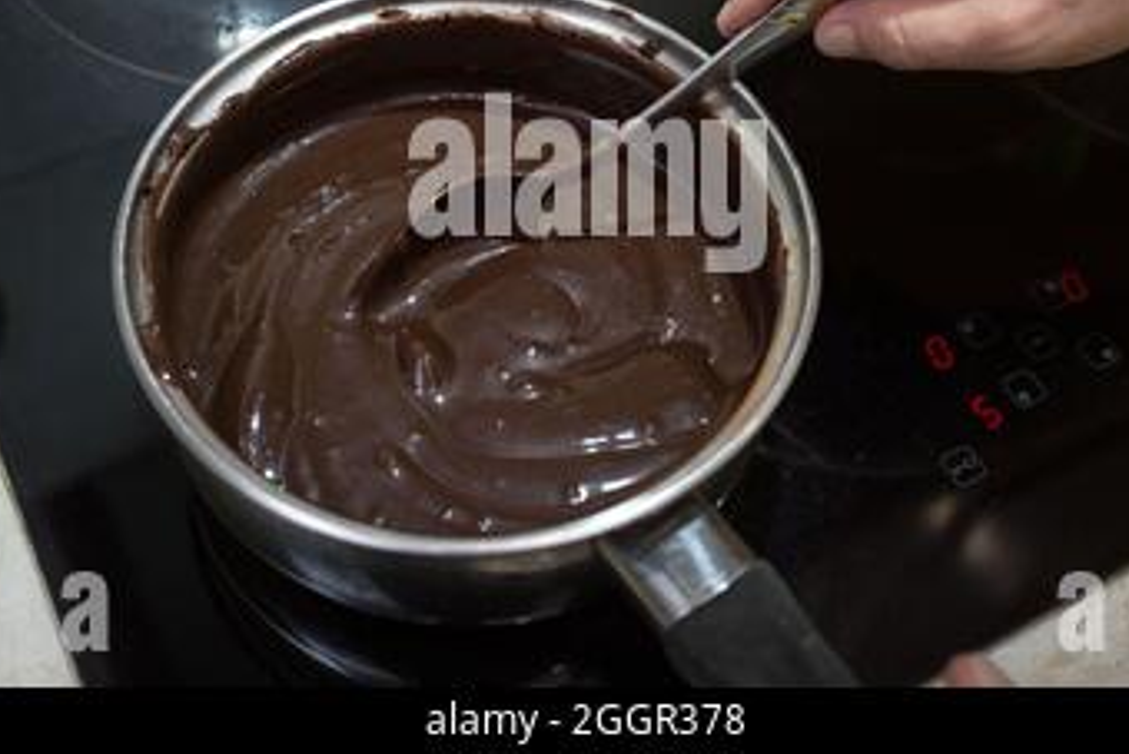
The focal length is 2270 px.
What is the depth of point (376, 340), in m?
0.61
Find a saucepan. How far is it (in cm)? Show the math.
Pixel: (539, 563)
Edge pixels: (214, 71), (772, 682)
Apparent span = √((772 − 214)² + (682 − 71)²) = 827 px
Real span ≈ 19.6 cm
Distance = focal length × real span ÷ apparent span = 2270 × 19.6 ÷ 827 = 53.8 cm
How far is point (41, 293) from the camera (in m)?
0.63
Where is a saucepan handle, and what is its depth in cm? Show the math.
Pixel: (722, 606)
Edge pixels: (625, 533), (855, 685)
Apparent span = √((855 − 625)² + (685 − 533)²) = 276 px
Real span ≈ 6.4 cm
Distance = focal length × real span ÷ apparent span = 2270 × 6.4 ÷ 276 = 52.6 cm
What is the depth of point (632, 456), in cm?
59.2
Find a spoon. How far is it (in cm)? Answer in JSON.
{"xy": [752, 44], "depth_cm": 61.5}
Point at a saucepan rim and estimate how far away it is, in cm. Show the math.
Pixel: (439, 4)
Edge pixels: (121, 224), (818, 297)
Apparent span = √((818 − 121)² + (297 − 224)²) = 701 px
Real span ≈ 18.5 cm
Distance = focal length × real span ÷ apparent span = 2270 × 18.5 ÷ 701 = 59.9 cm
